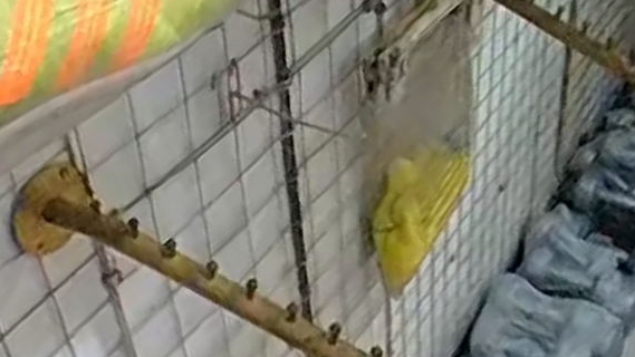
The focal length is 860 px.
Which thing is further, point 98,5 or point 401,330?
point 401,330

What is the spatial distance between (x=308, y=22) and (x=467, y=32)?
0.928 ft

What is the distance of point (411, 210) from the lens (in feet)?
3.57

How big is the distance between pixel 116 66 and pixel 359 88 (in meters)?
0.61

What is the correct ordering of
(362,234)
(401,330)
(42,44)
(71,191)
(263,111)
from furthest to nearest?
(401,330) > (362,234) > (263,111) > (71,191) > (42,44)

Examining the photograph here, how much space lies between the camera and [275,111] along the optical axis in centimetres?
82.3

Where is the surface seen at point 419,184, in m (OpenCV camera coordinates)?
(0.129, 0.007, 1.095)

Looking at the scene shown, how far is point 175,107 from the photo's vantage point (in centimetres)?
70.7

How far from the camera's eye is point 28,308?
63.6 centimetres

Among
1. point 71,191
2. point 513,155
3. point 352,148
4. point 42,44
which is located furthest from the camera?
point 513,155

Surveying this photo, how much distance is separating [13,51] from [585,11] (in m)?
1.57

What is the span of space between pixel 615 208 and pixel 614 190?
0.04 m

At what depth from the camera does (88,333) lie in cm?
70.8

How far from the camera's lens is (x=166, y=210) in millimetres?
736

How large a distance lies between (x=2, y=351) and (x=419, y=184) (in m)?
0.60

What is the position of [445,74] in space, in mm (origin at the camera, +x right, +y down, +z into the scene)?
(157, -128, 1049)

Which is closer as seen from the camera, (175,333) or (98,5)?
(98,5)

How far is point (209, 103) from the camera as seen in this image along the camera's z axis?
2.415ft

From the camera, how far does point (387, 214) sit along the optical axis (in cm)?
108.1

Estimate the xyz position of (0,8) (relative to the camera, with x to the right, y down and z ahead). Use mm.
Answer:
(-113, -61, 300)

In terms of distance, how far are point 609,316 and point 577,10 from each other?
58.3 cm

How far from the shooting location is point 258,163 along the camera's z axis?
0.83 metres

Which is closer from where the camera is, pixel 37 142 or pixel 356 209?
pixel 37 142
